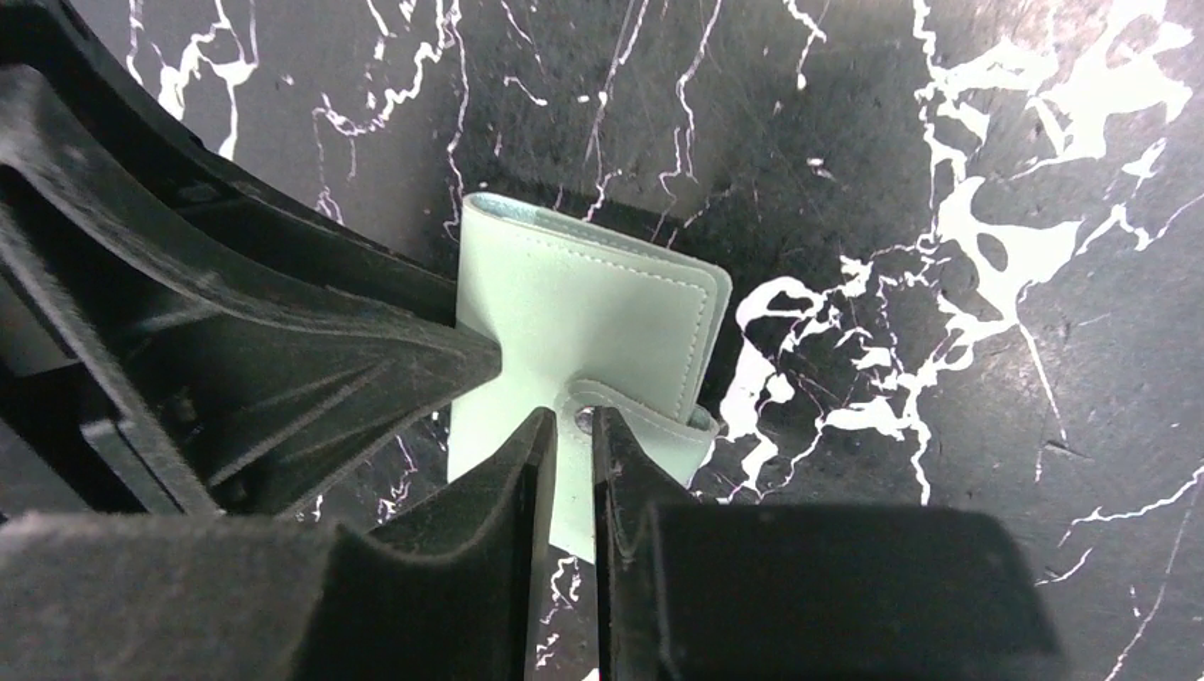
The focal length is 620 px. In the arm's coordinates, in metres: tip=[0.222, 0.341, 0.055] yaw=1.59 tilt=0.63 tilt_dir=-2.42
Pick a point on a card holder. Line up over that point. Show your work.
Card holder: at (599, 305)
Going straight down, the gripper lands at: (607, 383)
Offset right in the image ≈ -0.002 m
Offset up in the image ≈ 0.022 m
Image right, in the arm's axes = (cos(yaw), sin(yaw)) = (cos(1.59), sin(1.59)) = (-0.019, 1.000)
Image up, in the arm's axes = (-sin(yaw), cos(yaw)) = (-1.000, -0.019)
Move = offset right × image right + offset up × image up = -0.002 × (-0.019, 1.000) + 0.022 × (-1.000, -0.019) = (-0.022, -0.002) m
New position = tip + move = (0.222, 0.341) + (-0.022, -0.002) = (0.200, 0.339) m
Distance to move = √((-0.022)² + (-0.002)²) = 0.022 m
Lined up to begin with (within 0.02 m)? 0.022 ≥ 0.02, so no
